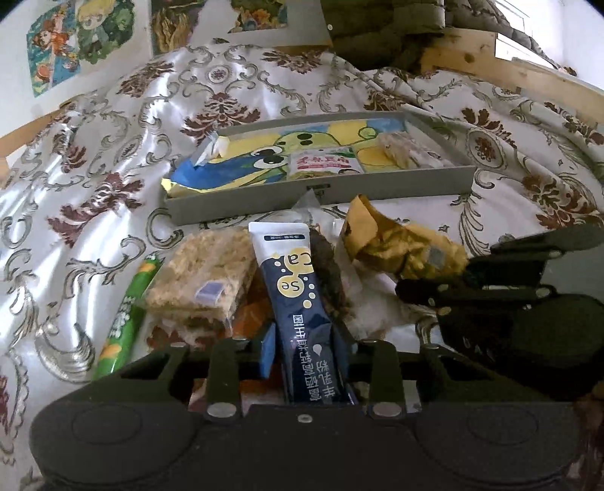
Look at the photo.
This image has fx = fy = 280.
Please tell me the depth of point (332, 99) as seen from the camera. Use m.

0.543 metres.

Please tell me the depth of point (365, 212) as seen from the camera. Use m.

0.182 metres.

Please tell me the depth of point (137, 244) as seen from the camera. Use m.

0.251 metres.

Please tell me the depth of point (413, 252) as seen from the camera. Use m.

0.168 metres.

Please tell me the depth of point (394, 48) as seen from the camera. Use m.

0.579 metres.

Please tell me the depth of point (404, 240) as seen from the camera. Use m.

0.171 metres.

